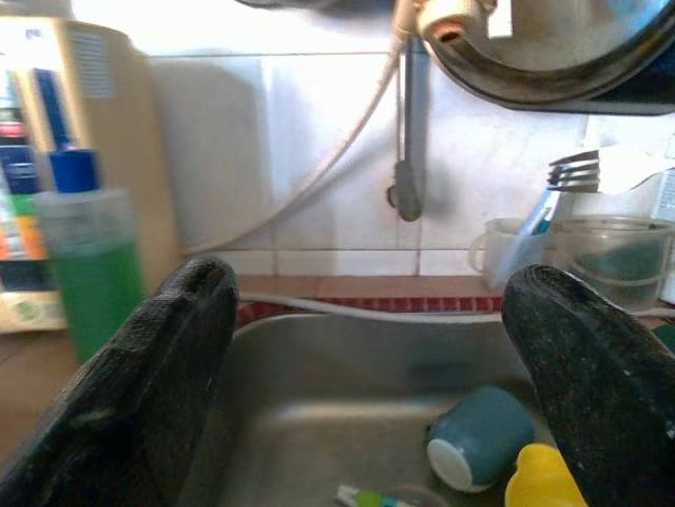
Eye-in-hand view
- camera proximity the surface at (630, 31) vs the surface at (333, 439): The surface at (630, 31)
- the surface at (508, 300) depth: 100 mm
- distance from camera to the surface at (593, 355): 71 mm
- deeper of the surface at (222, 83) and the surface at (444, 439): The surface at (222, 83)
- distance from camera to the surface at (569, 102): 484 mm
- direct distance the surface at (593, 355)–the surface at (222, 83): 513 mm
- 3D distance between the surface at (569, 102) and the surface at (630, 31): 100 mm
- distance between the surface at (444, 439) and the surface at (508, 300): 383 mm
